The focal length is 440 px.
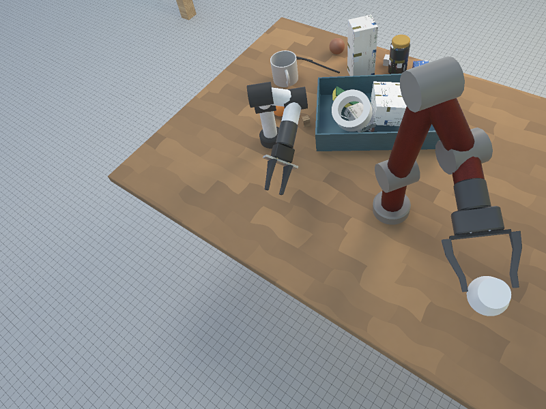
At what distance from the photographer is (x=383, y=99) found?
51.72 inches

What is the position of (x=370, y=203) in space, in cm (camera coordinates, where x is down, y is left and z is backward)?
(-0.3, -27.6, -123.0)

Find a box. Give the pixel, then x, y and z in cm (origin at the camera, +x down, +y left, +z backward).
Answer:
(362, 46), at (-51.2, -28.7, -140.6)

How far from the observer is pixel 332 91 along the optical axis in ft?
4.87

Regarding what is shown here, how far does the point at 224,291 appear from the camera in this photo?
2073 mm

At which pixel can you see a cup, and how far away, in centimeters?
(489,296), 79.0 centimeters

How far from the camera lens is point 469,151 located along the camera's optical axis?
87.2 centimetres

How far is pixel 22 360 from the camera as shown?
6.585 feet

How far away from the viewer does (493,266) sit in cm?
107.8

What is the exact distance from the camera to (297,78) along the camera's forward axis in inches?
61.67

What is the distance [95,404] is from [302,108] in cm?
155.3

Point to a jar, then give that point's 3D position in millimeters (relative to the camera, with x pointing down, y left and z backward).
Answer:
[398,54], at (-494, -413, -1431)

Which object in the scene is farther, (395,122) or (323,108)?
(323,108)

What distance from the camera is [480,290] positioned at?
2.612 ft

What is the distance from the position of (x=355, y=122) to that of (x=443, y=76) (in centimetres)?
53.6

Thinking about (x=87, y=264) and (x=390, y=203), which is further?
(x=87, y=264)

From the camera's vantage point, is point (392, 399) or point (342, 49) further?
point (392, 399)

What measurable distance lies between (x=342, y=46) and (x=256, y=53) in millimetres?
333

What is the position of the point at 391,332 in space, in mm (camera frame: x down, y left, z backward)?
(300, -277, -1020)

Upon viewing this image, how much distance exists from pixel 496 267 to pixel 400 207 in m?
0.27

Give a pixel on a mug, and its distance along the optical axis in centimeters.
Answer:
(285, 73), 148.6 centimeters
